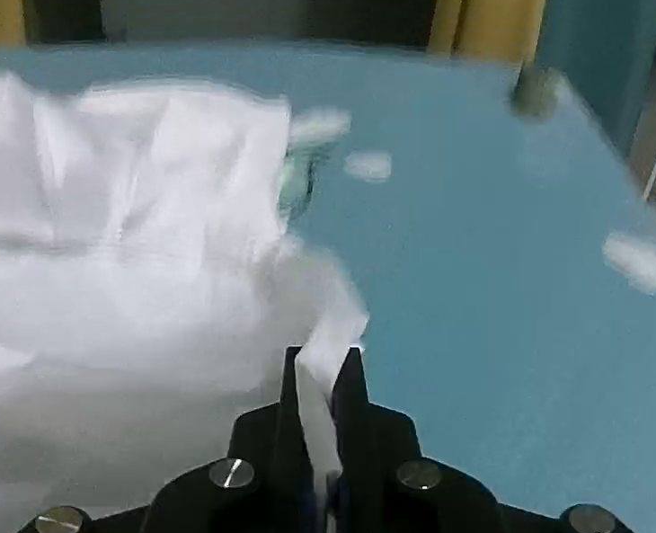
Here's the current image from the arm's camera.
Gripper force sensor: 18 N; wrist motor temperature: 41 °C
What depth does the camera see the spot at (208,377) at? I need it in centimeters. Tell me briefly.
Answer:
Somewhere near 22 cm.
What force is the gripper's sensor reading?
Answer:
The gripper force sensor reads 18 N.
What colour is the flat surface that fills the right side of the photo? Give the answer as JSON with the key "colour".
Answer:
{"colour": "blue"}
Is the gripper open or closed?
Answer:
Closed on white material
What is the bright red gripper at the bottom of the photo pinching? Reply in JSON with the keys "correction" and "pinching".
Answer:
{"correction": "the gripper is black, not bright red", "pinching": "white crumpled material"}
